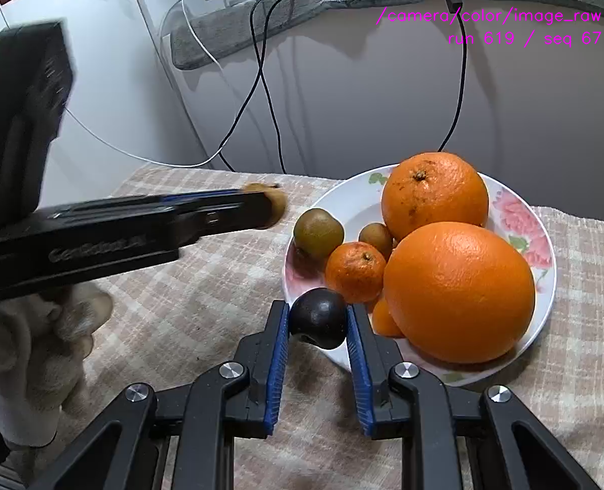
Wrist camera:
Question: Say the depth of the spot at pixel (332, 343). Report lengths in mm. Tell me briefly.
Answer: Depth: 115 millimeters.

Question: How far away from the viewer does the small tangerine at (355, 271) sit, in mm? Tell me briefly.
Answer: Close to 175 millimeters.

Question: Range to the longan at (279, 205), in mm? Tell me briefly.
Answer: Looks like 161 millimeters.

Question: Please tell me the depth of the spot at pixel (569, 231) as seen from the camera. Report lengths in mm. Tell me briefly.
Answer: About 182 millimeters.

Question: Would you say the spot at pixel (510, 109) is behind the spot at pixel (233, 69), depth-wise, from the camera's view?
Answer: no

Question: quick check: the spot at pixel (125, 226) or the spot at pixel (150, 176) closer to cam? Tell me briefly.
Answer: That would be the spot at pixel (125, 226).

